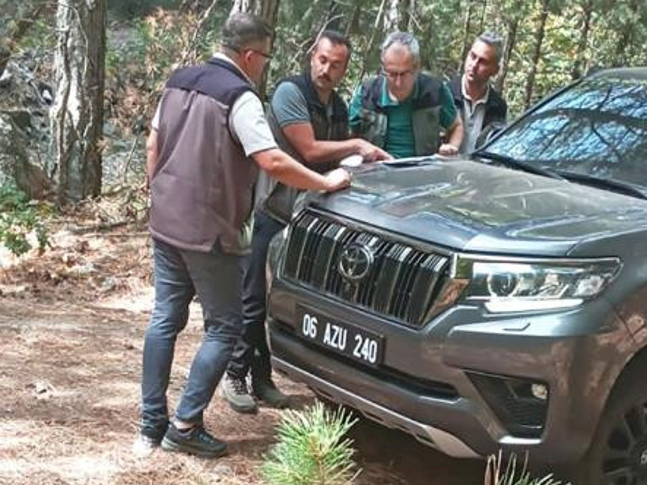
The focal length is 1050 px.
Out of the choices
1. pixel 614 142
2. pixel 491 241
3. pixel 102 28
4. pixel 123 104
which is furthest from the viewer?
pixel 123 104

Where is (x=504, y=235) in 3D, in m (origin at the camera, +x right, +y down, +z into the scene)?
(0.71, -0.03, 4.09)

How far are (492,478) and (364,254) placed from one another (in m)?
1.07

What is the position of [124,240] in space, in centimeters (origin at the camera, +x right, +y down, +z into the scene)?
(-190, -2, 1001)

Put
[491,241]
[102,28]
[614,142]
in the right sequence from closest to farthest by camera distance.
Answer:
[491,241], [614,142], [102,28]

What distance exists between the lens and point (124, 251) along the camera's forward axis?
9665mm

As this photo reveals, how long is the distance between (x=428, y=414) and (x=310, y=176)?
3.85 feet

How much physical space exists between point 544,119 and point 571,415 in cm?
215

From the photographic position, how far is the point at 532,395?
396 cm

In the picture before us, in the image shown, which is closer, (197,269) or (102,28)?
(197,269)

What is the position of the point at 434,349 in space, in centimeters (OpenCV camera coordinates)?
(43, 41, 404)

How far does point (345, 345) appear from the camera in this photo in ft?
14.4

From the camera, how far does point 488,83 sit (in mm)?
6760

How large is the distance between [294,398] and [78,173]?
6.06 m

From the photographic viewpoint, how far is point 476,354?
13.0 ft

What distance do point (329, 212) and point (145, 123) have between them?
831 centimetres

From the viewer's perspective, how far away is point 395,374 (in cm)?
426

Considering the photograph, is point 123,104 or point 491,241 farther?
point 123,104

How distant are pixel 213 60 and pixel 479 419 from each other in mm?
1962

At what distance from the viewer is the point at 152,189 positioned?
183 inches

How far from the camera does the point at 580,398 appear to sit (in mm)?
3925

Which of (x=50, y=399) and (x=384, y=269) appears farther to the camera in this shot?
(x=50, y=399)

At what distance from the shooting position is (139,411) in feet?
17.8
